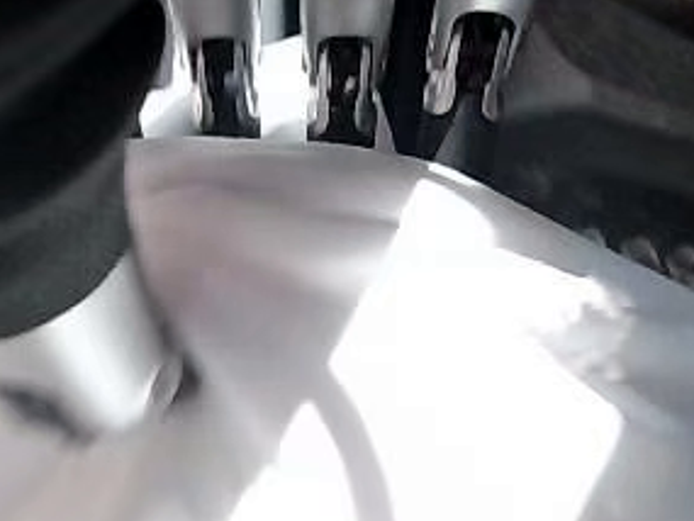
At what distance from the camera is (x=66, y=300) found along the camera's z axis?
0.076 m

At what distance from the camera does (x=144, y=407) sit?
10.7 cm

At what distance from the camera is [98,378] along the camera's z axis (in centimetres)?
9.3

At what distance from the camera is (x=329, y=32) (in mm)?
139

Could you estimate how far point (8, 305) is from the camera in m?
0.072

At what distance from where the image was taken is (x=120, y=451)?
0.115 meters

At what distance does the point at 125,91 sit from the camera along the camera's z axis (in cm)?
6.6
